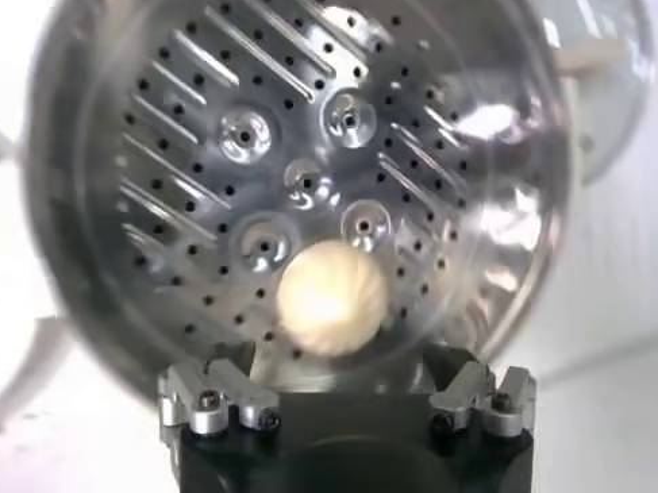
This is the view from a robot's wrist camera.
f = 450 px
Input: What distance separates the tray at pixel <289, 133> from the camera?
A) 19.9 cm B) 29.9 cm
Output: B) 29.9 cm
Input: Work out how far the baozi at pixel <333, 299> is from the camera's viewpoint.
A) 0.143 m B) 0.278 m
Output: B) 0.278 m
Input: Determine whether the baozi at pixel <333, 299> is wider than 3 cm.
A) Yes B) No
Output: A) Yes
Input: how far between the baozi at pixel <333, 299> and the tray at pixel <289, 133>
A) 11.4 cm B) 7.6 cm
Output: A) 11.4 cm
